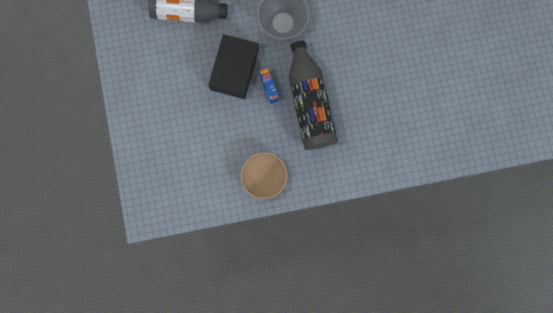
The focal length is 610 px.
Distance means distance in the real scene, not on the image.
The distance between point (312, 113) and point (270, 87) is 100 millimetres.
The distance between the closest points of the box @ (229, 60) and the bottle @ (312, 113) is 61 millimetres.
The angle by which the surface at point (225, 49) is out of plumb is 90 degrees.
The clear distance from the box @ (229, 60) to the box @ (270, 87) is 14 millimetres.
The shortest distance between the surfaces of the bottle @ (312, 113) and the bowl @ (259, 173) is 47 millimetres.
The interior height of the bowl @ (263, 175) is 27 millimetres.
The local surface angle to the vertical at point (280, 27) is 90 degrees.
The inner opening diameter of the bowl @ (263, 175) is 83 millimetres.
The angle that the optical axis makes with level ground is 82 degrees.
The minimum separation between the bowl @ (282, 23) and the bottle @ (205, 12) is 63 millimetres.
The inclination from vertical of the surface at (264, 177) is 90 degrees.
